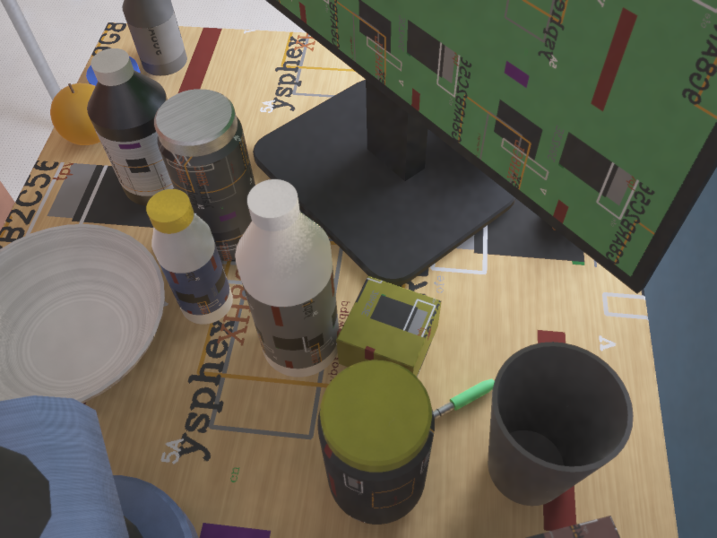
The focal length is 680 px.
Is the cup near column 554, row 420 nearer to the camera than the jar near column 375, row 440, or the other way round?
jar
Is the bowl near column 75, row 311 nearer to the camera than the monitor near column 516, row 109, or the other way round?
monitor
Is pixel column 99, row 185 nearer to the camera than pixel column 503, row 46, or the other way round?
pixel column 503, row 46
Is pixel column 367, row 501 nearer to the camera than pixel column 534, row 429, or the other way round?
pixel column 367, row 501
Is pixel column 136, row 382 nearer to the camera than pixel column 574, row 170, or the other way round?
pixel column 574, row 170
